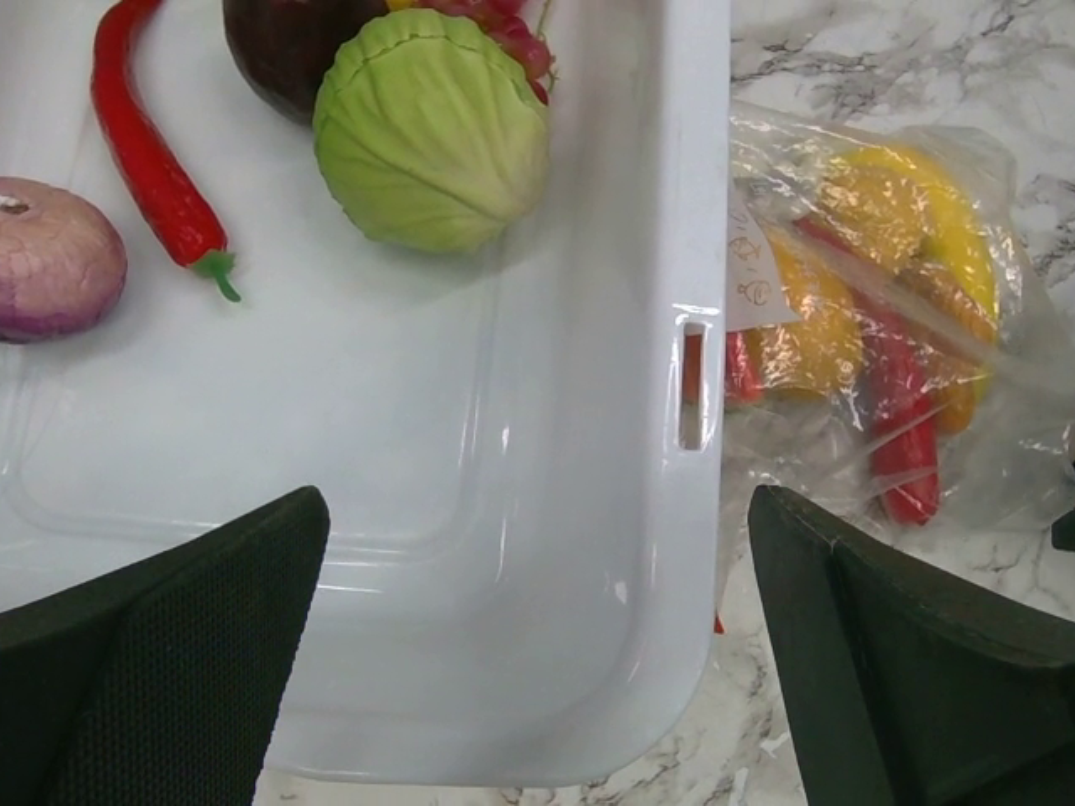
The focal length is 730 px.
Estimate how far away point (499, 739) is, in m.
0.181
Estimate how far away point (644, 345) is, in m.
0.216
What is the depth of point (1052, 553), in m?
0.382
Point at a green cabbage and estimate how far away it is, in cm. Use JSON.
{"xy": [430, 113], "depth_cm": 27.1}
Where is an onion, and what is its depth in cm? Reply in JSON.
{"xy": [4, 251], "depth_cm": 26.5}
